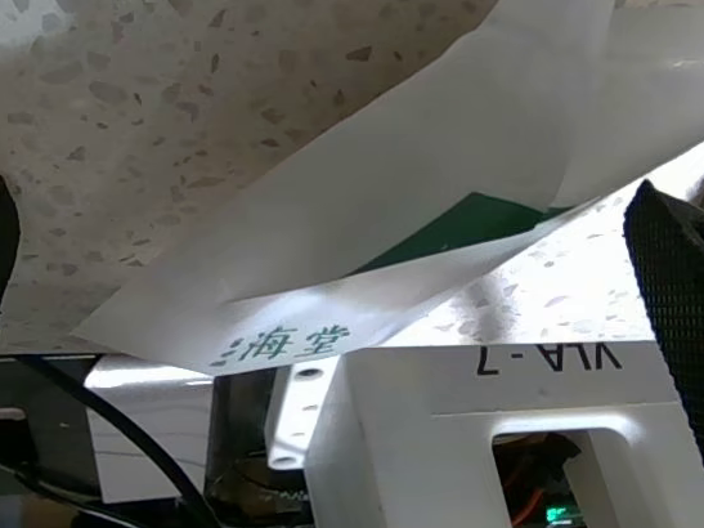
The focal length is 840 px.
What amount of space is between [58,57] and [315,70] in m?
0.034

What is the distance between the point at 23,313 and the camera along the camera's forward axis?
0.497ft

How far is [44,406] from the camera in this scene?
1.096ft

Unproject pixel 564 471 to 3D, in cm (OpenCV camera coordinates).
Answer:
(10.9, 10.8, 45.3)

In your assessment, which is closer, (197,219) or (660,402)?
(197,219)

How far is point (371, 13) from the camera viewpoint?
0.108m

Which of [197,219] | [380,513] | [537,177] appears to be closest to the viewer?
[537,177]

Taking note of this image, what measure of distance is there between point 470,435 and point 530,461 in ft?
0.476

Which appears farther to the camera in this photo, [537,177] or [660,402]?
[660,402]

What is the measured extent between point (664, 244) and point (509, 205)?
32 mm

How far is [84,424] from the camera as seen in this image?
0.350 m

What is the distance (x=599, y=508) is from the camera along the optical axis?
40.2cm

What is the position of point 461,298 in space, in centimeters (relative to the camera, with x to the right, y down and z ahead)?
(2.1, 0.7, 16.9)

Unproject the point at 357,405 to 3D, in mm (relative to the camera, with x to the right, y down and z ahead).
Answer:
(1, 53, 322)

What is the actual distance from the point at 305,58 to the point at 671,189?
7.4 cm

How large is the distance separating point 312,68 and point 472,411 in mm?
234

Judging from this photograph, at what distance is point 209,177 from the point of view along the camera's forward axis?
128mm

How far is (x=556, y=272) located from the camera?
0.169 m

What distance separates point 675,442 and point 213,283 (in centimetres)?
27.2

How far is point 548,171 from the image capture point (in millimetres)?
103

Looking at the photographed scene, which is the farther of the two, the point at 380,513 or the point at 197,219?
the point at 380,513

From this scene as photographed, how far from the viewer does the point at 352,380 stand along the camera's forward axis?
0.328 metres

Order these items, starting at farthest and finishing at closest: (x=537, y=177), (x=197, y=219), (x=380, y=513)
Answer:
(x=380, y=513) > (x=197, y=219) > (x=537, y=177)
